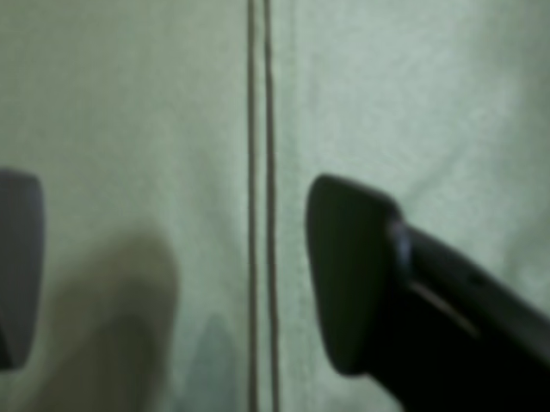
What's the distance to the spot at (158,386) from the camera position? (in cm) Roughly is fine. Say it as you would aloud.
Fourteen centimetres.

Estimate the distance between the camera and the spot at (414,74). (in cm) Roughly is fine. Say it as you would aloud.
Twenty centimetres.

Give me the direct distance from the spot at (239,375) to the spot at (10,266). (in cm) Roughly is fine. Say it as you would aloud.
Nine centimetres.

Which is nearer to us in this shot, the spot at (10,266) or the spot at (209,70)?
The spot at (10,266).

